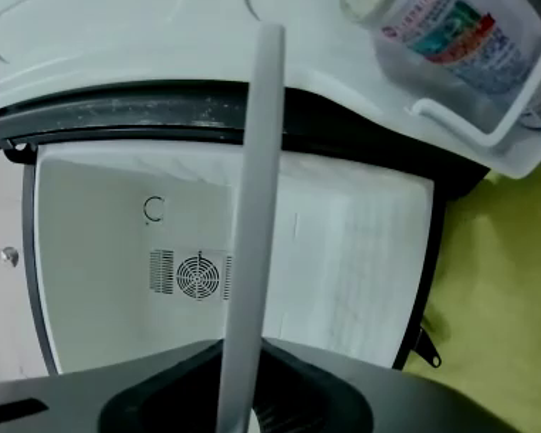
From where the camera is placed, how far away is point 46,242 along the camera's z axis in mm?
156

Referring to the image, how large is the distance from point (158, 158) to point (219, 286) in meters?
0.272

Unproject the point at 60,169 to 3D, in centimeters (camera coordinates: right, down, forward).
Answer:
(-22.5, -5.6, 16.6)

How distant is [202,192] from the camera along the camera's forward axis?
1.203 ft

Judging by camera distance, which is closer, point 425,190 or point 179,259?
point 425,190

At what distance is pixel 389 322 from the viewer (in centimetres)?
22.0

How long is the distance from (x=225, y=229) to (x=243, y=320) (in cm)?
31.9

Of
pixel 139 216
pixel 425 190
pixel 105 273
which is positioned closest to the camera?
pixel 425 190

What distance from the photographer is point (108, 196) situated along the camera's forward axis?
264 millimetres

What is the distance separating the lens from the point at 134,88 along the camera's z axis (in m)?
0.100

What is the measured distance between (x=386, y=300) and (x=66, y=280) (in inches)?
15.21

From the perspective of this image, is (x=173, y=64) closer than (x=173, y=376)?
No

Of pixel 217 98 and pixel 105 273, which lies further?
pixel 105 273

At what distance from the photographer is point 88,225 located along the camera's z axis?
8.92 inches

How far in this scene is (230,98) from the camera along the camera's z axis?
11.1 cm

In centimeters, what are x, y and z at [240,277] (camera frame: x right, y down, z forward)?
(-0.9, 2.0, 6.7)

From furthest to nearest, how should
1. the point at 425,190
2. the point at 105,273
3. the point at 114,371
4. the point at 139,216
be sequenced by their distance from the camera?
the point at 139,216 > the point at 105,273 > the point at 425,190 > the point at 114,371

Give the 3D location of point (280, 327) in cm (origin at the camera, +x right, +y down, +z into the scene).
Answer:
(2.3, 21.3, 38.3)

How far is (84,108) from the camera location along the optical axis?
0.099 m

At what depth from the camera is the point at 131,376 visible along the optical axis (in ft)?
0.175

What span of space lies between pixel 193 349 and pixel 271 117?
0.101 metres

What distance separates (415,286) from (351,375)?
192 mm

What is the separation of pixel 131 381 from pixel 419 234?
0.858 ft
